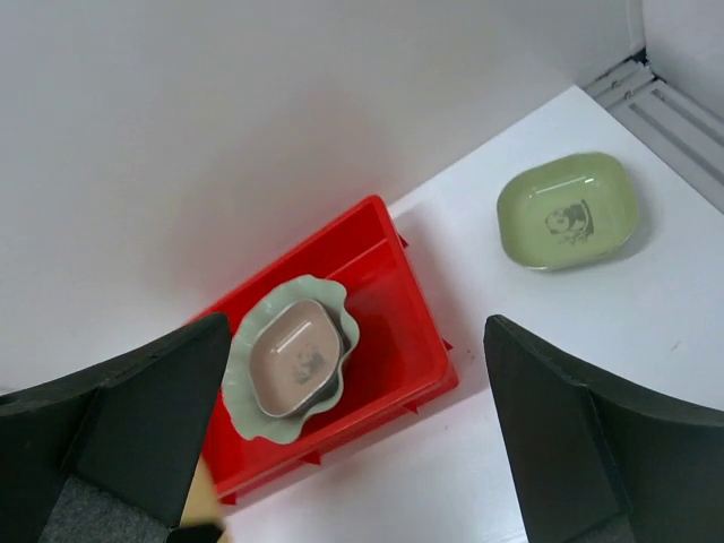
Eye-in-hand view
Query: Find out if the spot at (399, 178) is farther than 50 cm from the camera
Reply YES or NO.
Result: YES
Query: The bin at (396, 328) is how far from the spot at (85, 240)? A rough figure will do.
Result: about 44 cm
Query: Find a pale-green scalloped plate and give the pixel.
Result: (251, 401)
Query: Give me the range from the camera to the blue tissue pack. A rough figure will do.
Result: not in frame
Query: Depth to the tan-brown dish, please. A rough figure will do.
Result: about 63 cm
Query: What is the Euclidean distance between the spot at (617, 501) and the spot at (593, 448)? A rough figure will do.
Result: about 1 cm
